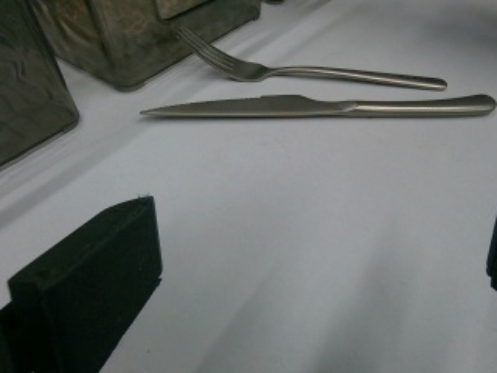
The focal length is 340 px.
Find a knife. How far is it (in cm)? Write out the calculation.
Position in the image: (267, 106)
Endpoints: (168, 106), (494, 106)
Size in pixels = 494 - 168 = 326 px
Actual size ≈ 21.8 cm
Depth = focal length × actual size / size in pixels = 340 × 21.8 / 326 = 22.7 cm
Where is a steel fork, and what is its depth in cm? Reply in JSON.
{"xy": [246, 72], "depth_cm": 23.4}
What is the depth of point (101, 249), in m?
0.064
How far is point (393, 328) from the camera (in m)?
0.138
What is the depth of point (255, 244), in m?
0.155
